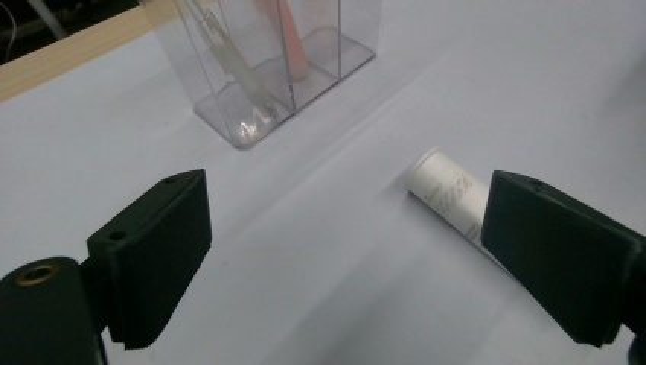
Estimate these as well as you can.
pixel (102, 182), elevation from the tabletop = 0.0 cm
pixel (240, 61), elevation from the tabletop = 5.5 cm
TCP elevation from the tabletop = 5.5 cm
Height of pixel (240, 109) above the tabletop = 2.6 cm
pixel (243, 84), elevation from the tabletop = 4.1 cm
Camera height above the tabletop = 15.3 cm
